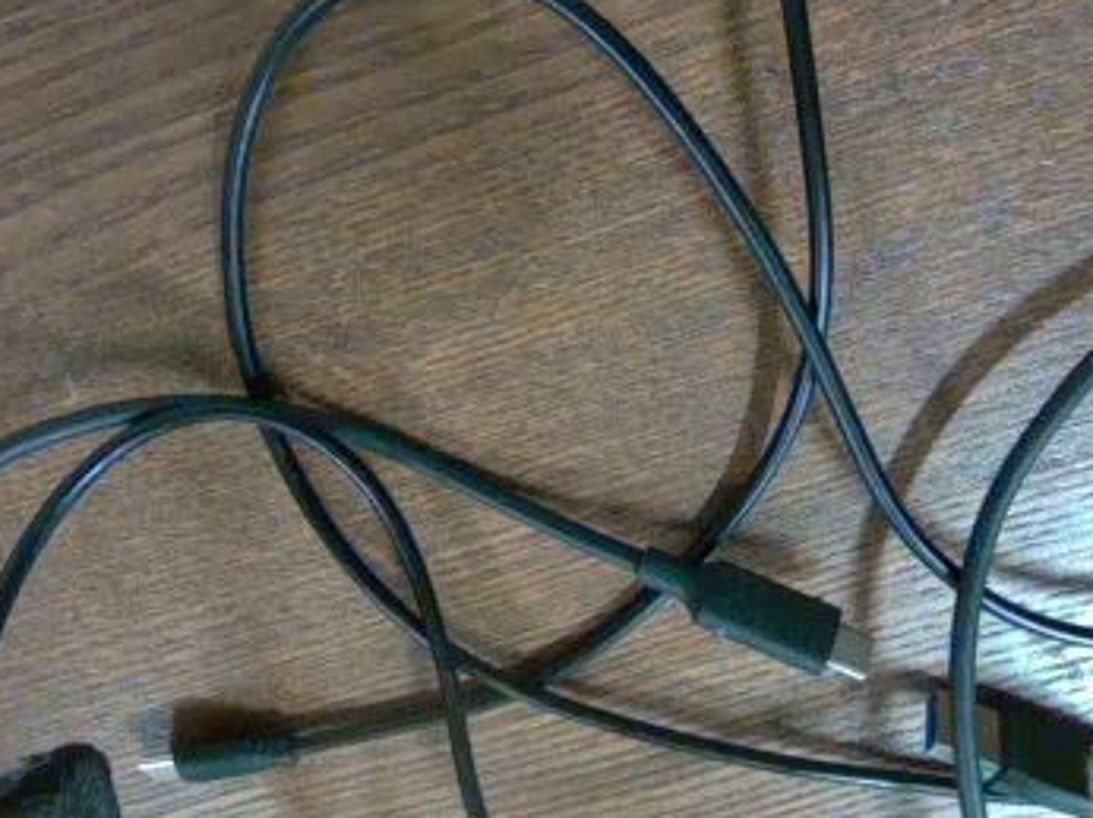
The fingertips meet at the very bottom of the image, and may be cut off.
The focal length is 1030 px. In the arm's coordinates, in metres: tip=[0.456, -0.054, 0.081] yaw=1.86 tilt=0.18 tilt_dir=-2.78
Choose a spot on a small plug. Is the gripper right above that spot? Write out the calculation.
Small plug: at (766, 614)
Going straight down, the gripper lands at: (629, 509)
Gap right in the picture ≈ 0.023 m
Gap up in the picture ≈ -0.015 m
Picture right, in the arm's axes = (cos(yaw), sin(yaw)) = (cos(1.86), sin(1.86)) = (-0.285, 0.958)
Picture up, in the arm's axes = (-sin(yaw), cos(yaw)) = (-0.958, -0.285)
Move = gap right × picture right + gap up × picture up = 0.023 × (-0.285, 0.958) + (-0.015) × (-0.958, -0.285) = (0.008, 0.026) m
New position = tip + move = (0.456, -0.054) + (0.008, 0.026) = (0.464, -0.028) m
Distance to move = √(0.008² + 0.026²) = 0.027 m
Lined up (within 0.02 m)? 0.027 ≥ 0.02, so no
